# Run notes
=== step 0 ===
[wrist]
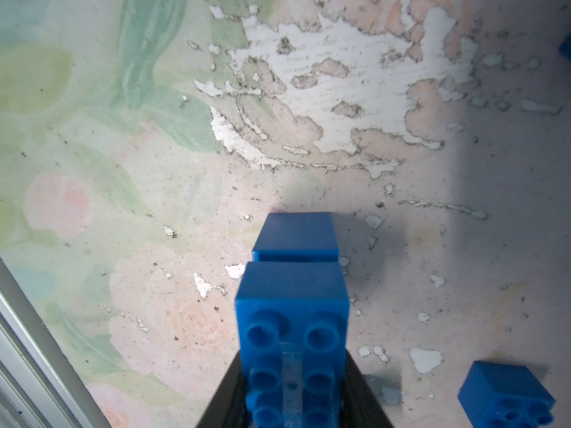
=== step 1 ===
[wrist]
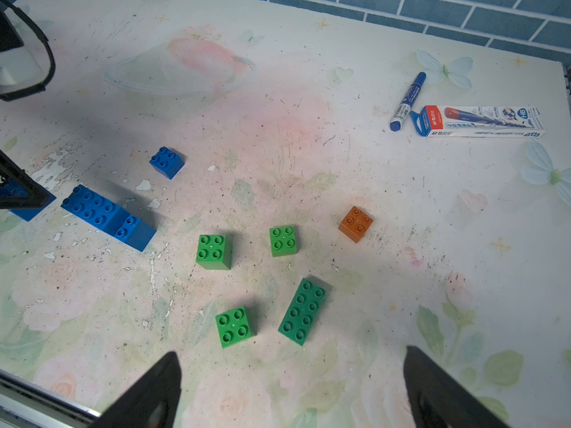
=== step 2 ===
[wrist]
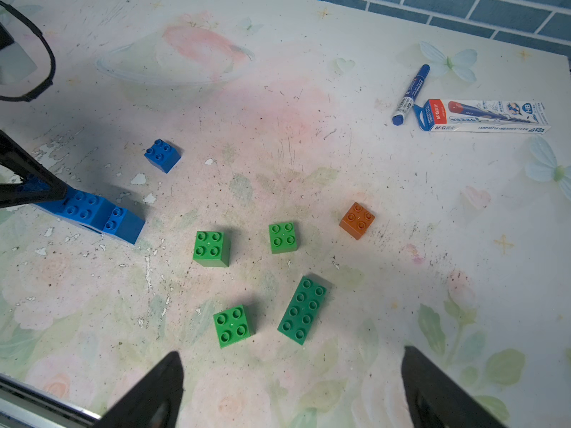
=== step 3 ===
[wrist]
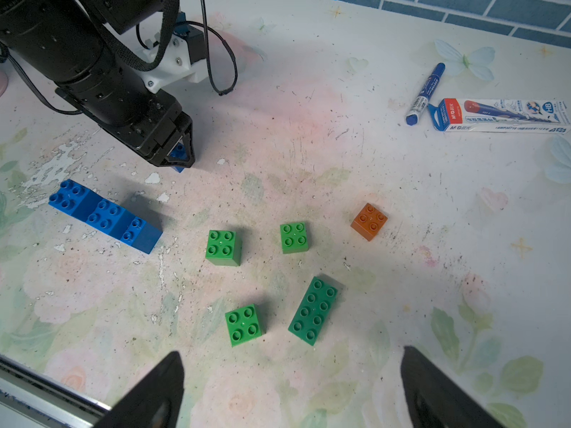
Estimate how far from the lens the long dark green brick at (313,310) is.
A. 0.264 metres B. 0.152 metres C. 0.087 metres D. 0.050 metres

A

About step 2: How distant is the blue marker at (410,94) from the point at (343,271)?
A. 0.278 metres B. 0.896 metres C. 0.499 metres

A

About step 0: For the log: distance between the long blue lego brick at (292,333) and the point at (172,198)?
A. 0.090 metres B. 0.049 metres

A

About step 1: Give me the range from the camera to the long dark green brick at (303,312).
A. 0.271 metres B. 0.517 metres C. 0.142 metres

A

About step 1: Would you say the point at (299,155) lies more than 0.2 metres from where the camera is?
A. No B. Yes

B

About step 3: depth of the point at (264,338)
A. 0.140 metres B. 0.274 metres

B

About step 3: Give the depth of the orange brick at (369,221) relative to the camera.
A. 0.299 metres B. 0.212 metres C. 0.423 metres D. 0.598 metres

A

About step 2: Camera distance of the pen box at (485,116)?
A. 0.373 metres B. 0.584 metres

A

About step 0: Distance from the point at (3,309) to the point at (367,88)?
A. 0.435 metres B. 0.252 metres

B

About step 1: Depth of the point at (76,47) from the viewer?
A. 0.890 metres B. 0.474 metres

B

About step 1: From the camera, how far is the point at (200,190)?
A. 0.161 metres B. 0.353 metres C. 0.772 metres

B

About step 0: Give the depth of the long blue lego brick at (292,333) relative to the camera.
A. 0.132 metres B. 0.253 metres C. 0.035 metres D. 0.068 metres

D

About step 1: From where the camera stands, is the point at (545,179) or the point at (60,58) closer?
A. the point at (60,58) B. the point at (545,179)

B

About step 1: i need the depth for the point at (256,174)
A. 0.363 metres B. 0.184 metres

A

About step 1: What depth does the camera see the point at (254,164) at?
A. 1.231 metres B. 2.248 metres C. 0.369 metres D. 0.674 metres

C

